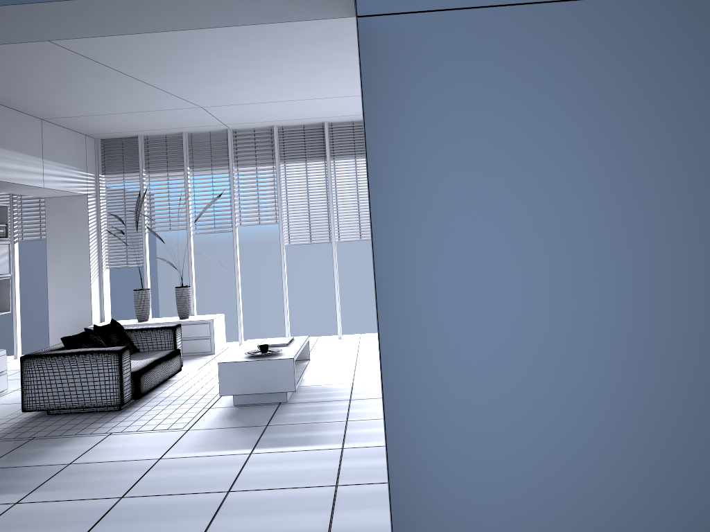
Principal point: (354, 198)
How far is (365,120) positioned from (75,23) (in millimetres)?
1143

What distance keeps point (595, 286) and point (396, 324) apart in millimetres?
760

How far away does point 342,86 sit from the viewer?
22.2 ft

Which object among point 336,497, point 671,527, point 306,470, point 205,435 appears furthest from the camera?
point 205,435

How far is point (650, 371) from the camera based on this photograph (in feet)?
7.46

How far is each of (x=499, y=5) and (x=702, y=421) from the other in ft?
5.71

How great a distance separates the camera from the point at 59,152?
25.4 ft

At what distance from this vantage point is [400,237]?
234 centimetres

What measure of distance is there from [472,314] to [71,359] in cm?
421

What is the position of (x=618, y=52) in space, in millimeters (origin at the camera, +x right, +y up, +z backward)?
(1016, 563, -2359)

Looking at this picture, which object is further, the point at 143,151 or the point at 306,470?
the point at 143,151

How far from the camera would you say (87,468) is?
393 centimetres

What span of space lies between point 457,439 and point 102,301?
7.44m

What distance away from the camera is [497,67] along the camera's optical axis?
7.78ft

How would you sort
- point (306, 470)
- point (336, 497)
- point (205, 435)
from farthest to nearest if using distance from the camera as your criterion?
1. point (205, 435)
2. point (306, 470)
3. point (336, 497)

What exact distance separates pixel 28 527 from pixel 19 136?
4928 mm

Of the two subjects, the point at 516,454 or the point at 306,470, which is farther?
the point at 306,470

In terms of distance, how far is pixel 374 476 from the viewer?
3.48m

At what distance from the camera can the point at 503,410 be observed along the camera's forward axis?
2.28 m

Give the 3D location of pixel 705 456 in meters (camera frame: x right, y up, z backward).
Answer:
(1.29, -0.95, -2.25)

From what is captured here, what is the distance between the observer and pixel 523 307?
231 centimetres

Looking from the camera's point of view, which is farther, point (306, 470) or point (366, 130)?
point (306, 470)

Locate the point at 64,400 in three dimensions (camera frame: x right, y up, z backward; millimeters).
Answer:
(-2482, -1725, -5214)
